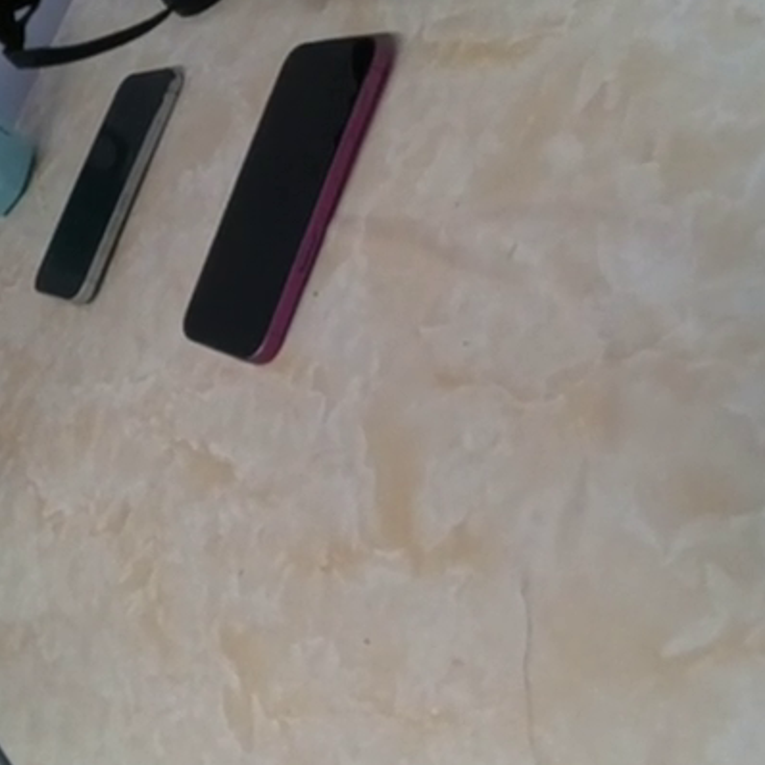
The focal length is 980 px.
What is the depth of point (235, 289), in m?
0.418
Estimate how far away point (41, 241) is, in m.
0.623
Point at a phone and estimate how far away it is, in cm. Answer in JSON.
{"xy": [329, 87], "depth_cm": 41.2}
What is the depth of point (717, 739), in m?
0.224
